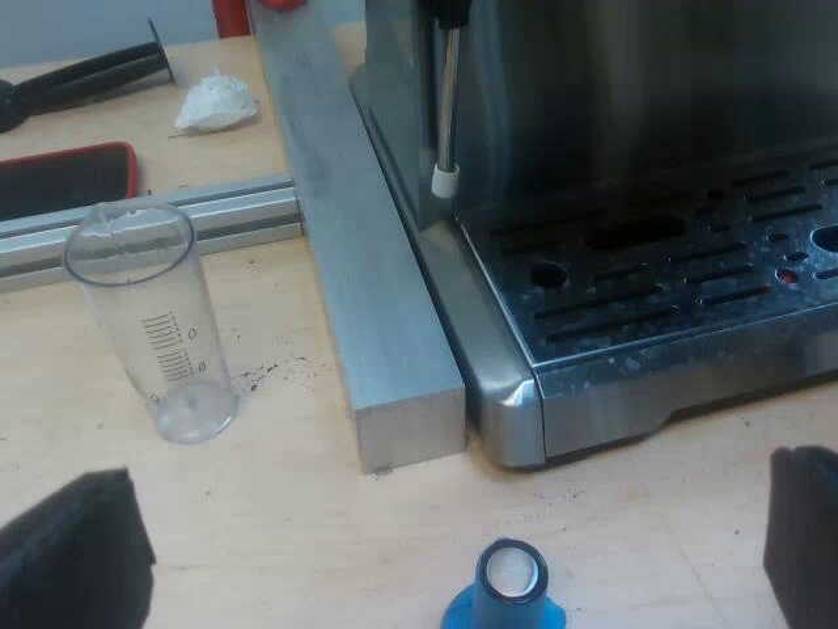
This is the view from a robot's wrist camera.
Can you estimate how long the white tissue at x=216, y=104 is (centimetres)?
5.4 cm
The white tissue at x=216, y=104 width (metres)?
0.035 m
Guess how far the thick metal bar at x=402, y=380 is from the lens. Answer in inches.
14.0 in
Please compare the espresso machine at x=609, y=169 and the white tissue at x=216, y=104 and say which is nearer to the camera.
The espresso machine
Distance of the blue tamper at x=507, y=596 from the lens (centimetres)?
27.5 cm
